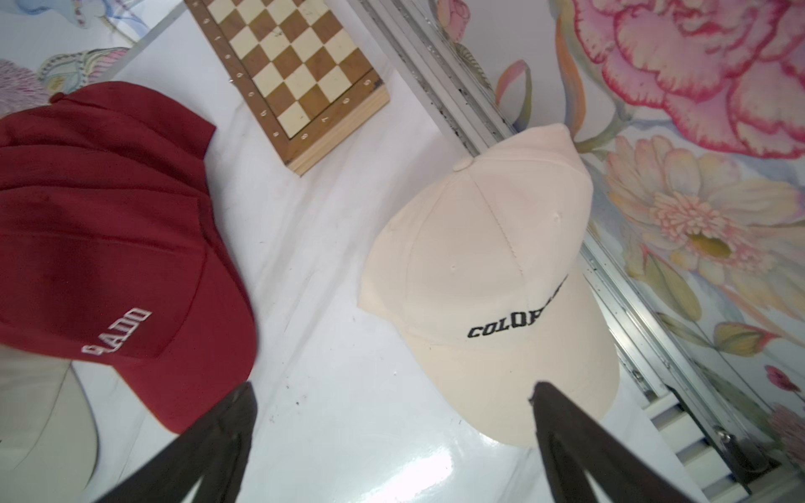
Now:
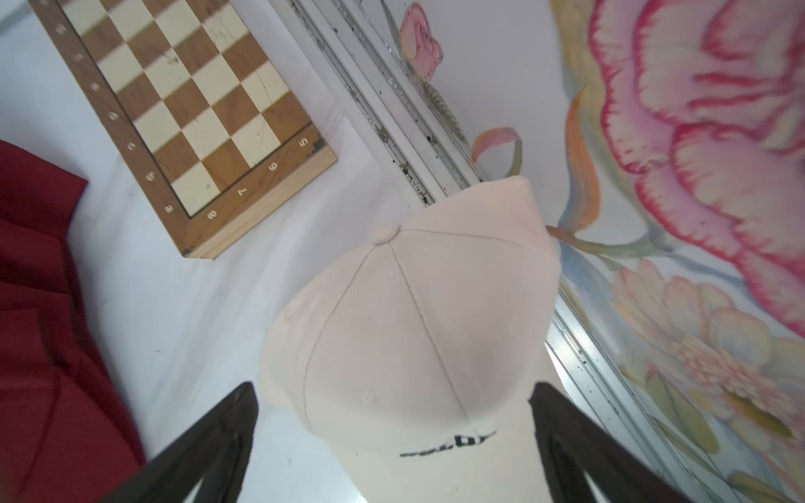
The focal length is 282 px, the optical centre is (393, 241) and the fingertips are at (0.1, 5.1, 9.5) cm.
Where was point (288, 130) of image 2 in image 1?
[356, 75]
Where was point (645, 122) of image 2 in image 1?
[598, 20]
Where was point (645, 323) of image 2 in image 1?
[630, 201]
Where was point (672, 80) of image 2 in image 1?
out of view
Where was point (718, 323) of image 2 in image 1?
[668, 169]
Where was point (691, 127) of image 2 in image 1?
[621, 13]
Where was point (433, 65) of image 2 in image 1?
[463, 25]
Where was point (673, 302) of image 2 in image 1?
[642, 166]
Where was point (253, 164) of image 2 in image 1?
[332, 100]
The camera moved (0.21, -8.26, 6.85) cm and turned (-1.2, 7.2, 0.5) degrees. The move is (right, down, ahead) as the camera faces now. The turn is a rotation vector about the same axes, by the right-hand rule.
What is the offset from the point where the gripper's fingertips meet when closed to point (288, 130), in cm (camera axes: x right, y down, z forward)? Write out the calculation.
Match in image 1: (356, 75)
Lens distortion: small, but non-square pixels can throw off triangulation
Depth by eye ≈ 18.9 cm
Right of the camera ≈ -7.0 cm
Down from the camera ≈ -6.9 cm
From the fingertips = (right, down, depth) − fingertips = (-7.0, -6.9, 18.9) − (0.1, 5.1, 9.5) = (-7.1, -12.0, 9.4) cm
Between the fingers? no
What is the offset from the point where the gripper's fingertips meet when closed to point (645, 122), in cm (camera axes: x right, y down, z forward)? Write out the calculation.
Match in image 1: (598, 20)
Lens distortion: small
Corrected for the turn = (598, 20) rotated by (1.2, -7.2, -0.5) degrees = (549, 26)
Shift in x = 549 − 645 = -96 px
Pixels from centre = 549 − 393 = 156 px
Depth = (focal length × move right − pixels from centre × move ahead) / shift = (282 × 0.21 − 156 × 6.85) / (-96) = (59.22 − 1068.6) / (-96) = -1009.38 / (-96) = 10.5 cm
Right of the camera ≈ 9.5 cm
Down from the camera ≈ -4.1 cm
From the fingertips = (right, down, depth) − fingertips = (9.5, -4.1, 10.5) − (0.1, 5.1, 9.5) = (9.4, -9.2, 1.0) cm
Between the fingers? no
